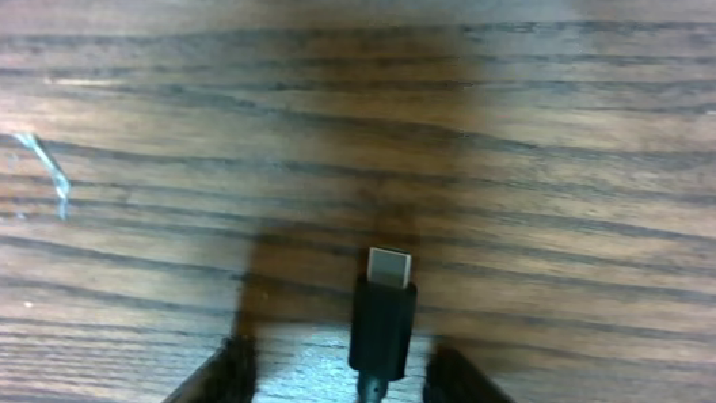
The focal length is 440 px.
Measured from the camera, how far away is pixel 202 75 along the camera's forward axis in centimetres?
7.9

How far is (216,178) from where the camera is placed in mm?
85

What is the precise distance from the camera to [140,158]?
3.30 inches

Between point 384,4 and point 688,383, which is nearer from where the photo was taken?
point 384,4

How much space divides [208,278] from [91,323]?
0.098 feet

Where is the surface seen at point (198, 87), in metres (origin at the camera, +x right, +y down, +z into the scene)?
(-0.029, -0.021, 0.080)

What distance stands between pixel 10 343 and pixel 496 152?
4.48 inches

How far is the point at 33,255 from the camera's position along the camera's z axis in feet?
0.297

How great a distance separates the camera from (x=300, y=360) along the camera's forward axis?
9.6 centimetres

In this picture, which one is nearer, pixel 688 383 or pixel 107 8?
pixel 107 8

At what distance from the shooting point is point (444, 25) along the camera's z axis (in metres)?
0.076

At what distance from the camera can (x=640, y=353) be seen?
0.309 feet

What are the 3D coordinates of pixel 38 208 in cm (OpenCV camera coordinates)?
(-6.5, 0.1, 8.7)

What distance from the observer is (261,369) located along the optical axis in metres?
0.098

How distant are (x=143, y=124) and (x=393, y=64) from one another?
48mm

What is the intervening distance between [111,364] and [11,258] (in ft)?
0.103

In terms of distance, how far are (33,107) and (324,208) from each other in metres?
0.058

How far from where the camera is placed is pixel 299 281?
0.091 metres

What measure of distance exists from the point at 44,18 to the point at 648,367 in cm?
13.8

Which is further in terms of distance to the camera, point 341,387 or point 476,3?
point 341,387

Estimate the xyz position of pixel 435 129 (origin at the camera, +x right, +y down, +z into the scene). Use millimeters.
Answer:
(14, -13, 81)
